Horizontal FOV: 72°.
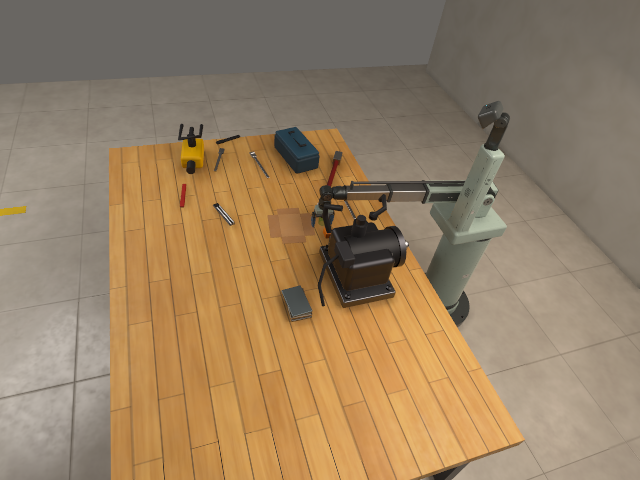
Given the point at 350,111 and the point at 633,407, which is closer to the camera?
the point at 633,407

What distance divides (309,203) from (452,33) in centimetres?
373.4

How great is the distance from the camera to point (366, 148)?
4.465 metres

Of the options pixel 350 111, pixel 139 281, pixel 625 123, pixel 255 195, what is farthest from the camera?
pixel 350 111

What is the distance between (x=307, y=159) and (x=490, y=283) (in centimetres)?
171.9

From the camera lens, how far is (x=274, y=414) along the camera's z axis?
1.759 m

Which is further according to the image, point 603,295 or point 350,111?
point 350,111

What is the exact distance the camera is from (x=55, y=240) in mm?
3229

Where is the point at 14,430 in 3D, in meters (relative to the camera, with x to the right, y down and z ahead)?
(-1.598, 0.996, 2.321)

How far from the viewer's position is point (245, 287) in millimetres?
2174

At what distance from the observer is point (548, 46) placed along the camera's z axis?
12.990 ft

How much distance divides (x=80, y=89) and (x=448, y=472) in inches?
191.06

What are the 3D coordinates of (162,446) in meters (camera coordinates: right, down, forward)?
(-0.580, 0.761, 1.635)

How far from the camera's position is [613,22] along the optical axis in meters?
3.369

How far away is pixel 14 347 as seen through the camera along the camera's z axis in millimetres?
2634

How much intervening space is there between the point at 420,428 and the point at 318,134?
2.098m

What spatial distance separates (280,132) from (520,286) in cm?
213.7

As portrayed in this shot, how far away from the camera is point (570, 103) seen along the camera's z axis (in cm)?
383.5

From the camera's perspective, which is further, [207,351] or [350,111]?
[350,111]

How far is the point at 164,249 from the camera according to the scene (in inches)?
90.07

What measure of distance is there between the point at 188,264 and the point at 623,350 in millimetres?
2965

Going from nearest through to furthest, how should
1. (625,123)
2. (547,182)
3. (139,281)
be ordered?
(139,281)
(625,123)
(547,182)

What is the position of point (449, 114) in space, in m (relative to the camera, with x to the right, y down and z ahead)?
(1.495, -1.448, 5.122)
